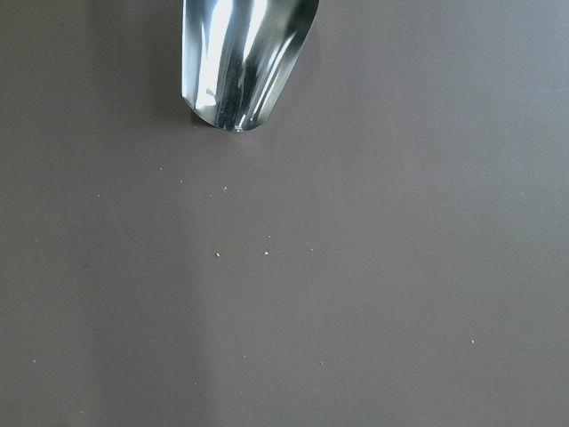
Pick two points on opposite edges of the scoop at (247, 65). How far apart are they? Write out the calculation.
Real span ≈ 8.5 cm
Opposite edges: (181, 65), (293, 65)
Span in pixels = 293 - 181 = 112 px
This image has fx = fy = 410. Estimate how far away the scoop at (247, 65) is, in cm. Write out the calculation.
Depth = focal length × real span / span in pixels = 410 × 8.5 / 112 = 31.1 cm
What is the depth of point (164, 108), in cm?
32.8
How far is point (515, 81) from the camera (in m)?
0.34
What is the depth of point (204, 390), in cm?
33.8
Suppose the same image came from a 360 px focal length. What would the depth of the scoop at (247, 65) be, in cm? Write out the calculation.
Depth = focal length × real span / span in pixels = 360 × 8.5 / 112 = 27.3 cm
